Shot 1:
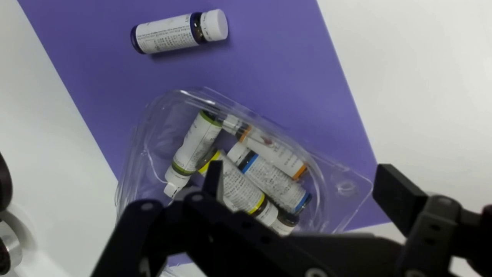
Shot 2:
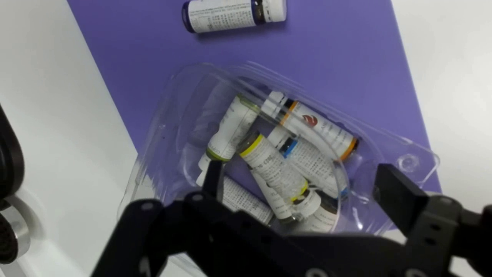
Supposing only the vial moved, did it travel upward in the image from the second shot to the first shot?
Yes

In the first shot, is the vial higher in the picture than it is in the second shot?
Yes

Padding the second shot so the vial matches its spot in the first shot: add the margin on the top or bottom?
Bottom

